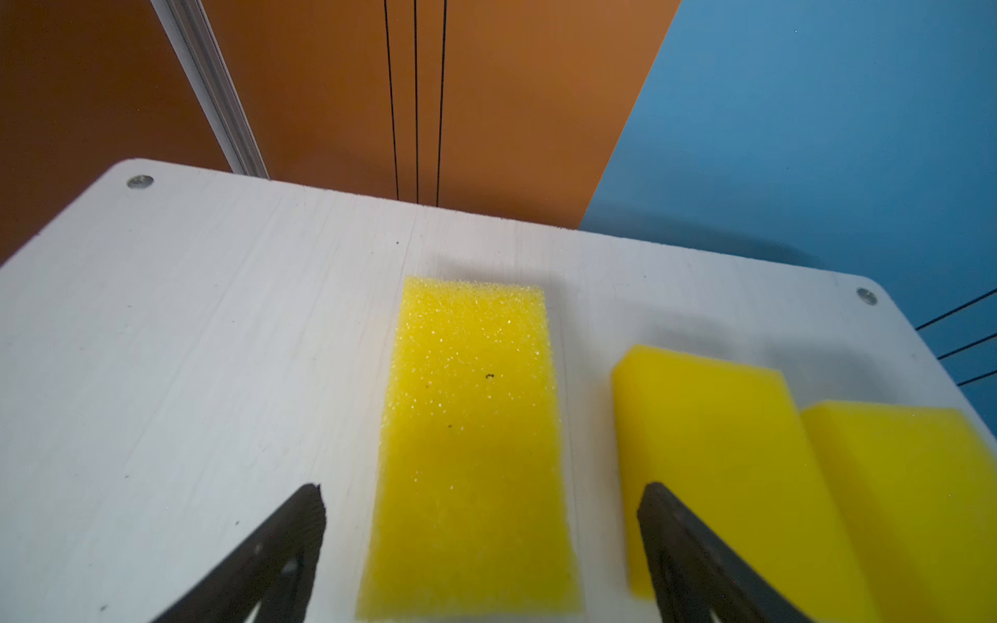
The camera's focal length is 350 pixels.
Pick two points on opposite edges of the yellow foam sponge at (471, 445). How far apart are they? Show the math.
Physical size ≈ 6.4 cm
Edges: (380, 449), (559, 442)
Apparent size = sqrt((559 - 380)^2 + (449 - 442)^2) = 179 px
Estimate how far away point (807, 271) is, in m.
0.240
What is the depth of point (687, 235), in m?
0.369
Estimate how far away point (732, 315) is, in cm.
20.8
